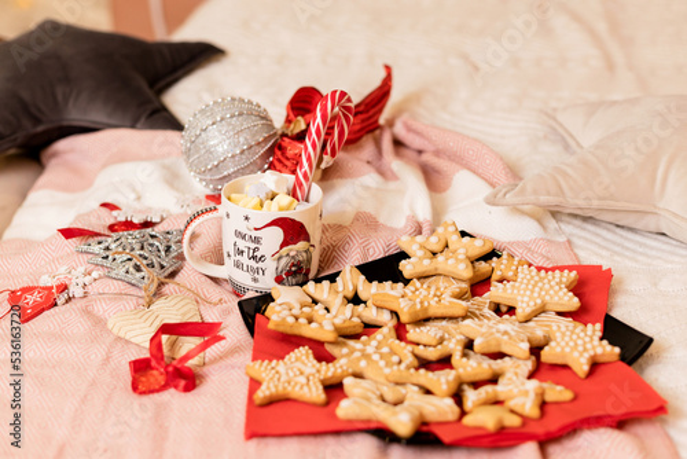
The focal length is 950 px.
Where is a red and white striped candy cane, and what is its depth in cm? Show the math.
Pixel: (319, 138)
Edge pixels: (296, 199), (344, 91)
Size in the image = √((344 - 296)² + (199 - 91)²) = 118 px
Physical size ≈ 9.9 cm
Depth = focal length · physical size / size in the image = 950 · 9.9 / 118 = 79.7 cm
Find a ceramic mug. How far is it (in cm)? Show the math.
Pixel: (261, 241)
Edge pixels: (183, 243), (320, 238)
Size in the image = √((320 - 183)² + (243 - 238)²) = 137 px
Physical size ≈ 10.9 cm
Depth = focal length · physical size / size in the image = 950 · 10.9 / 137 = 75.6 cm
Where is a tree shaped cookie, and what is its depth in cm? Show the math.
Pixel: (395, 410)
Edge pixels: (342, 400), (459, 415)
Size in the image = √((459 - 342)² + (415 - 400)²) = 118 px
Physical size ≈ 7.7 cm
Depth = focal length · physical size / size in the image = 950 · 7.7 / 118 = 62.0 cm
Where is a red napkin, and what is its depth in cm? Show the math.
Pixel: (558, 418)
Edge pixels: (249, 401), (649, 385)
Size in the image = √((649 - 249)² + (401 - 385)²) = 400 px
Physical size ≈ 26.6 cm
Depth = focal length · physical size / size in the image = 950 · 26.6 / 400 = 63.2 cm
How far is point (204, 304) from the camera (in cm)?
76.4
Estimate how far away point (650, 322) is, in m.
0.74
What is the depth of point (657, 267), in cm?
81.9
